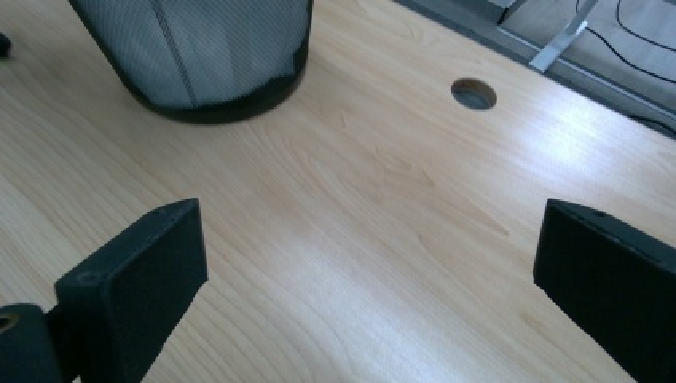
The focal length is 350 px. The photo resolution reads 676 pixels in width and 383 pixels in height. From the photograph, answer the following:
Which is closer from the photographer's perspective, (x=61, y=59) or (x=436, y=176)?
(x=436, y=176)

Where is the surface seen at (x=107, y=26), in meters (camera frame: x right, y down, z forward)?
(-0.165, -0.118, 0.246)

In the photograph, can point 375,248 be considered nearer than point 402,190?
Yes

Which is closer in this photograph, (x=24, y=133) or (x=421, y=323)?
(x=421, y=323)

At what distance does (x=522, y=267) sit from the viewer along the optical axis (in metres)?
0.266

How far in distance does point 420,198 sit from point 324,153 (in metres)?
0.092

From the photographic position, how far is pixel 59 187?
276mm

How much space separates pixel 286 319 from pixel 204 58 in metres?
0.201

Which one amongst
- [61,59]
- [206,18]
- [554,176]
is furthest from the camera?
[61,59]

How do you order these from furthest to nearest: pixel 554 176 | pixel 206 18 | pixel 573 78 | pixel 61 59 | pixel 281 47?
pixel 573 78 → pixel 61 59 → pixel 554 176 → pixel 281 47 → pixel 206 18

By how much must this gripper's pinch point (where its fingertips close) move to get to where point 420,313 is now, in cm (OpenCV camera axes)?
(4.9, 7.9, 13.0)

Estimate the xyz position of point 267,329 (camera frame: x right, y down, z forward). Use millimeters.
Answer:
(-47, 92, 231)

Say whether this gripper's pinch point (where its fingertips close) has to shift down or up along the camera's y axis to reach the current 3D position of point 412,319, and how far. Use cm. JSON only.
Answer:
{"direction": "down", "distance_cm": 8.3}

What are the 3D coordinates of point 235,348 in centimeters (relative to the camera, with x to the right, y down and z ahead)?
(-6.6, 10.2, 22.4)

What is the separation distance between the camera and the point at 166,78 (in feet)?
0.908

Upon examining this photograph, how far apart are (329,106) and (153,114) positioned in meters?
0.165

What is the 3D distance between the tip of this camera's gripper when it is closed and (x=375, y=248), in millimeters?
160

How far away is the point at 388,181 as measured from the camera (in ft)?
0.985

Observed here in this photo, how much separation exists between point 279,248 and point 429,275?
114 millimetres

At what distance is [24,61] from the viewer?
1.144 ft

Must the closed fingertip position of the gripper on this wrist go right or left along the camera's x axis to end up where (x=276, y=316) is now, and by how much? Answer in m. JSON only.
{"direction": "left", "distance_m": 0.050}

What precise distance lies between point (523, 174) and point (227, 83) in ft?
0.896

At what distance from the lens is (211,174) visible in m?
0.292

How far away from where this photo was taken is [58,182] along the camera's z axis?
0.278m

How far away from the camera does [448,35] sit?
42.0 cm

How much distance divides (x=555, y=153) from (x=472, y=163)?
8.7 centimetres

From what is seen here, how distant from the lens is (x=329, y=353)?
0.741 feet
